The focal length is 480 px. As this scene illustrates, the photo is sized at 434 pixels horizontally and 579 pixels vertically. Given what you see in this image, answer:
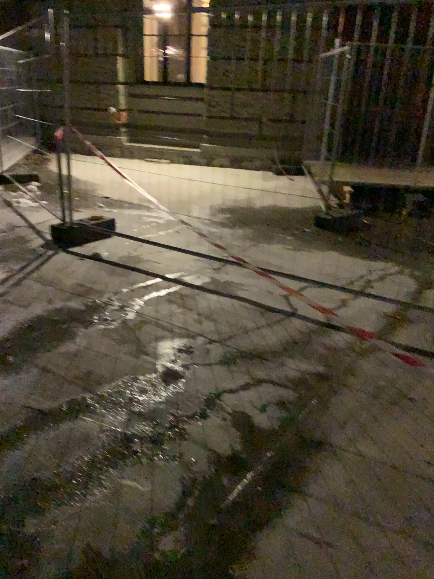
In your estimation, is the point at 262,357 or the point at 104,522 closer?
the point at 104,522

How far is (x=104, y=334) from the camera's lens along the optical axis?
9.58ft

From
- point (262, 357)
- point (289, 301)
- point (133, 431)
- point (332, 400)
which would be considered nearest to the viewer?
point (133, 431)

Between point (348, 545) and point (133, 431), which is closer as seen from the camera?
point (348, 545)

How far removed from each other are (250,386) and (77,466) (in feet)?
3.15

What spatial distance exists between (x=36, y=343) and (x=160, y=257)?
168 centimetres

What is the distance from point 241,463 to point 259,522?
30 centimetres

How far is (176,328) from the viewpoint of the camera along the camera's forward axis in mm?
3061

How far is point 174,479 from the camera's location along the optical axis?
6.06 feet

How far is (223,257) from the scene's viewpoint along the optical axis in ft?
14.1

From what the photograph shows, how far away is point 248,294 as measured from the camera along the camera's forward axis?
3617mm

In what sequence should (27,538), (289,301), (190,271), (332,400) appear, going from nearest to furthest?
(27,538) → (332,400) → (289,301) → (190,271)

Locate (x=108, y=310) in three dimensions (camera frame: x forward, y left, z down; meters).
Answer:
(3.25, 0.73, 0.18)

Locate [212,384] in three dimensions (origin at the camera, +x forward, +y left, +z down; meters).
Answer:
(2.48, 0.02, 0.52)

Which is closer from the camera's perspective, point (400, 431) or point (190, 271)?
point (400, 431)

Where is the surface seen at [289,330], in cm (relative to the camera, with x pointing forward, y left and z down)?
(312, -47, 30)

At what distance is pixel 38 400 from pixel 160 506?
87cm

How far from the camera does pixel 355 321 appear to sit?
3.30 meters

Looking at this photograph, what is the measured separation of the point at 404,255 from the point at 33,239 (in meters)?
3.66

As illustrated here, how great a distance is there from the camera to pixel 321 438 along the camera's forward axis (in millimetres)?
2113

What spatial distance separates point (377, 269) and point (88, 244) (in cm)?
269

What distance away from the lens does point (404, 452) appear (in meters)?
2.06

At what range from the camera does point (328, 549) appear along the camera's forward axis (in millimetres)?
1583
